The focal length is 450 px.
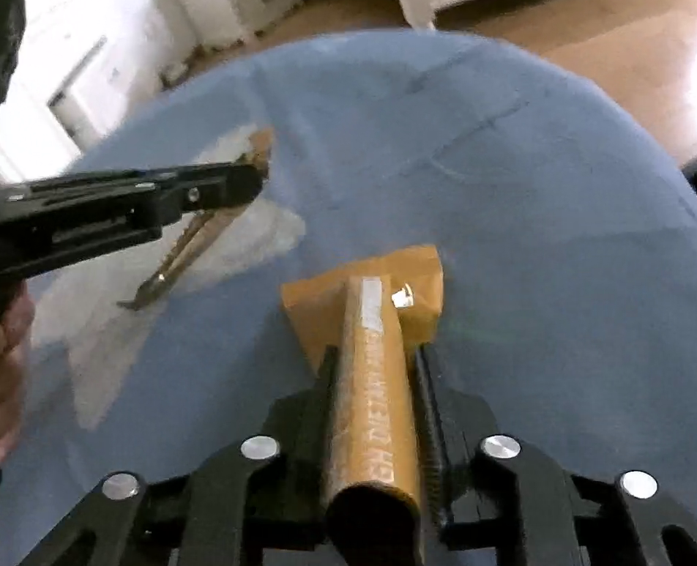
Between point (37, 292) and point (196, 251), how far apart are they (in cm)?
15.6

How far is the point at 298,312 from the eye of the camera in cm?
16.8

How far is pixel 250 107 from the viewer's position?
0.309 metres

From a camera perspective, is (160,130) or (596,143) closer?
(596,143)

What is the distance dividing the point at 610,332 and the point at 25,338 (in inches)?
8.45

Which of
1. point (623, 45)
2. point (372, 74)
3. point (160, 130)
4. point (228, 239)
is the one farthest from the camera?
point (623, 45)

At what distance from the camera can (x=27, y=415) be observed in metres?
0.204

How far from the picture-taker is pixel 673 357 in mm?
111

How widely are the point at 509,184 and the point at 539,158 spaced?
2.0cm

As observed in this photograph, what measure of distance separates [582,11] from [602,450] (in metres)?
1.846

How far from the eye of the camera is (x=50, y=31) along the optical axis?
1.061 meters

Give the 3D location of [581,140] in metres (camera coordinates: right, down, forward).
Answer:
(0.102, -0.061, 0.173)

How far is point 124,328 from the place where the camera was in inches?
8.50

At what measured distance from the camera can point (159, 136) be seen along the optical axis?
0.345 m

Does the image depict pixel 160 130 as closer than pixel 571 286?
No

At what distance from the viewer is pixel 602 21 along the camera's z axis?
126.6 centimetres

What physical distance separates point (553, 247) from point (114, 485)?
0.493 feet

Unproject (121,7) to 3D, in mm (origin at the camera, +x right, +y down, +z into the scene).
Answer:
(-1297, -1503, 1959)

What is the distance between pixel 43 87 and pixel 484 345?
132.1cm

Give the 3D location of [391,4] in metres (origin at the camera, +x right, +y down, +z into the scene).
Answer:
(0.198, -1.365, 1.923)

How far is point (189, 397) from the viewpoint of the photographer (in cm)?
17.4

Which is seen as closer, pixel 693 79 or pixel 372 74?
pixel 372 74

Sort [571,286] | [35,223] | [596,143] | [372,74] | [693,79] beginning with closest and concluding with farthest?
[35,223], [571,286], [596,143], [372,74], [693,79]
